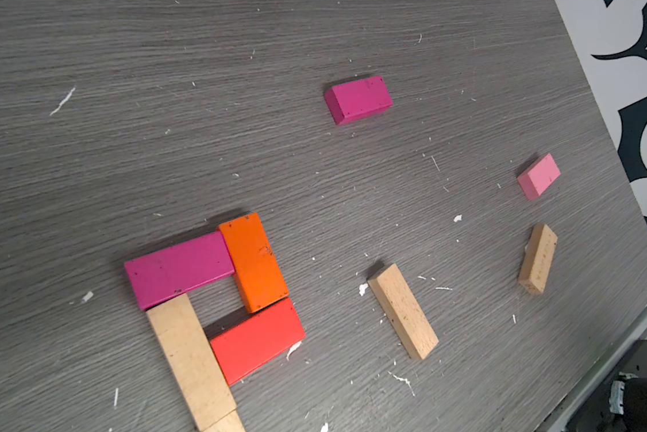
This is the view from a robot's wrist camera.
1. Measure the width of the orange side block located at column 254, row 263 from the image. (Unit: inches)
around 1.1 in
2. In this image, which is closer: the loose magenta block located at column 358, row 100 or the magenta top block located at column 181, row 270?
the magenta top block
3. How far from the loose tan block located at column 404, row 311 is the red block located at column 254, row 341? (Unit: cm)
around 12.8 cm
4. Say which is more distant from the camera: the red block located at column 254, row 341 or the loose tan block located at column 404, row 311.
the loose tan block
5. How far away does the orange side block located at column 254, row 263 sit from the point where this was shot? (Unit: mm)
around 266 mm
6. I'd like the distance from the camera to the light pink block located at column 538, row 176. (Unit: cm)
around 45.2 cm
